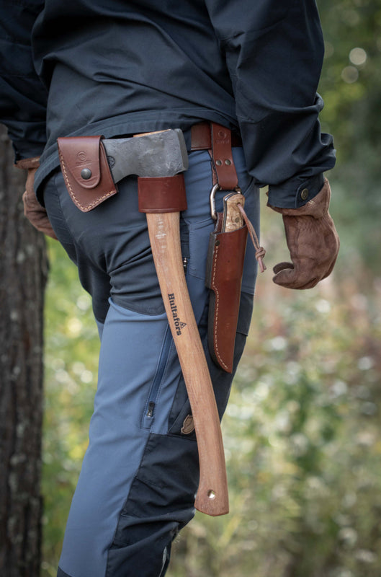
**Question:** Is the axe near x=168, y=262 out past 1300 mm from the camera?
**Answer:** No

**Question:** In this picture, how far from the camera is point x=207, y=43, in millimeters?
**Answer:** ~1074 mm

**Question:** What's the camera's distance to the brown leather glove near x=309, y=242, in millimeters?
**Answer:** ~1096 mm

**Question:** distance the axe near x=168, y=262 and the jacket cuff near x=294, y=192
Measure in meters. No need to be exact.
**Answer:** ~0.19 m

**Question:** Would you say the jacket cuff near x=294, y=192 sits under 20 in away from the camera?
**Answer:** No

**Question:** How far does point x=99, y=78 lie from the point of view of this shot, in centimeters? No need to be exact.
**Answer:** ~107 cm

